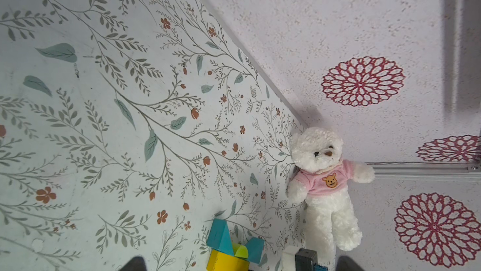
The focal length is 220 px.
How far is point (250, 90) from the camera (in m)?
0.469
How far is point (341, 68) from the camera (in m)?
0.489
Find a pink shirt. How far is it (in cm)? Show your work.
Location: (323, 183)
Opposite edges: (304, 184), (352, 174)
Apparent size = sqrt((352 - 304)^2 + (184 - 174)^2) = 49 px
Actual size ≈ 13.2 cm
Distance = focal length * actual size / apparent size = 220 * 13.2 / 49 = 59.3 cm
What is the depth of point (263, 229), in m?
0.466
